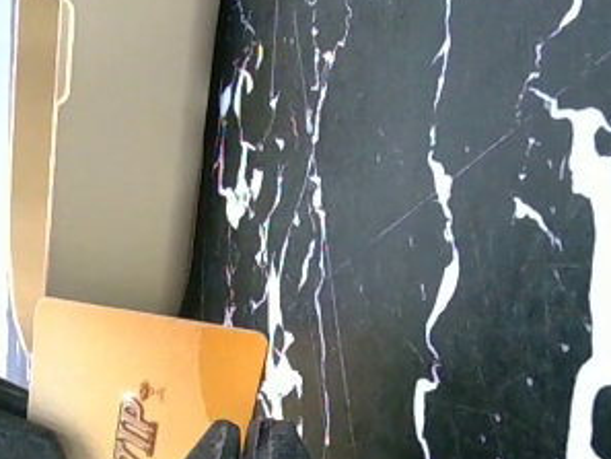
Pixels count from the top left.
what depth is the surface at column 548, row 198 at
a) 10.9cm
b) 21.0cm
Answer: a) 10.9cm
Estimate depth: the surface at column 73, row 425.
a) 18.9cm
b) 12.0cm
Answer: a) 18.9cm
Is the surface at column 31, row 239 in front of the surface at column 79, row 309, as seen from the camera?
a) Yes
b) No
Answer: b) No
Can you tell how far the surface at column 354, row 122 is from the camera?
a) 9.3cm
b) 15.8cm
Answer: b) 15.8cm
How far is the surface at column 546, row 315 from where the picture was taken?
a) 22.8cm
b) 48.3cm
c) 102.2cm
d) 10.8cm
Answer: d) 10.8cm
